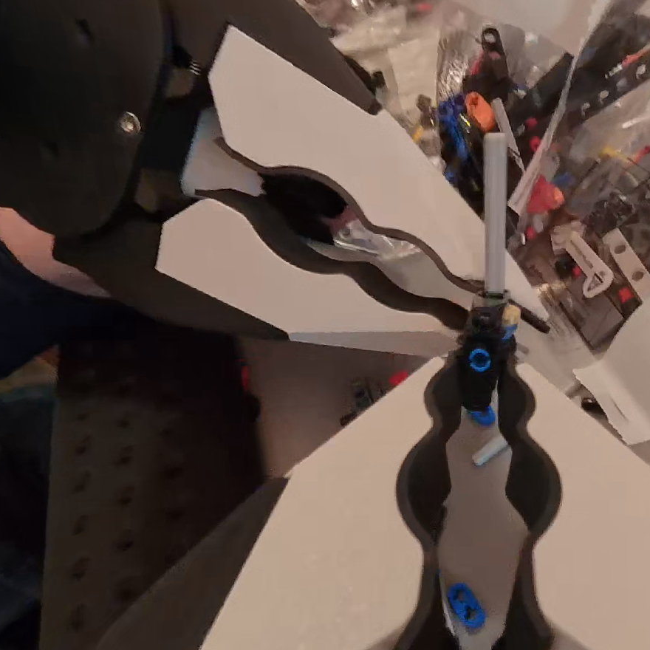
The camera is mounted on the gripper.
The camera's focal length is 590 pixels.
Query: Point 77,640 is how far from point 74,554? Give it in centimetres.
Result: Around 4 centimetres.
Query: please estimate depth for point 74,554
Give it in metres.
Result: That's 0.26 metres.
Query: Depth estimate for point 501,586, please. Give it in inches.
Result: It's about 7 inches away.
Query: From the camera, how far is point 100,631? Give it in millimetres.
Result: Looks like 228 millimetres.
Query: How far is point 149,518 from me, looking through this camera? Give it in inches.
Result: Somewhere near 10 inches.
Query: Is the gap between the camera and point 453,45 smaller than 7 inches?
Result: No.
